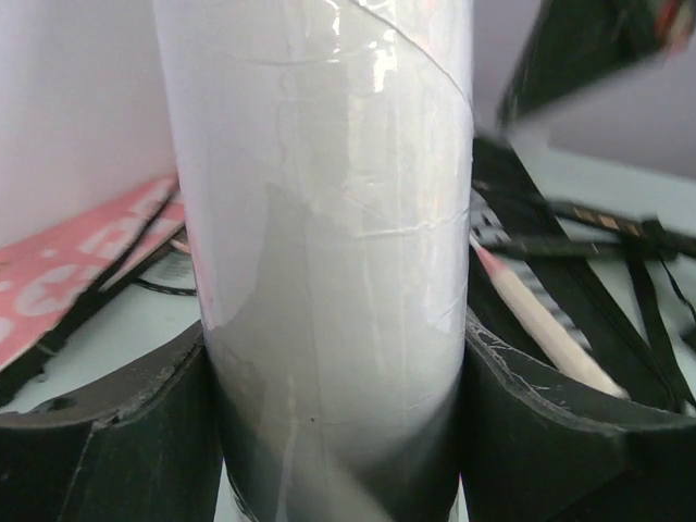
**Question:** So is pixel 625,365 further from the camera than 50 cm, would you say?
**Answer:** No.

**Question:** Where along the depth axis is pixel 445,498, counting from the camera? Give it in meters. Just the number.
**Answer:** 0.106

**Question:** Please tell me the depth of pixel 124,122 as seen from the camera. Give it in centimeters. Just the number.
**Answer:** 67.1

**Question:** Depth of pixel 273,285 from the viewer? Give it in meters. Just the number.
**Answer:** 0.080

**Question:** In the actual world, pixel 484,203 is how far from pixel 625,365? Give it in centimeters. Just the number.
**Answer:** 27.5

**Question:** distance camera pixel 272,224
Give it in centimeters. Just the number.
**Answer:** 7.7

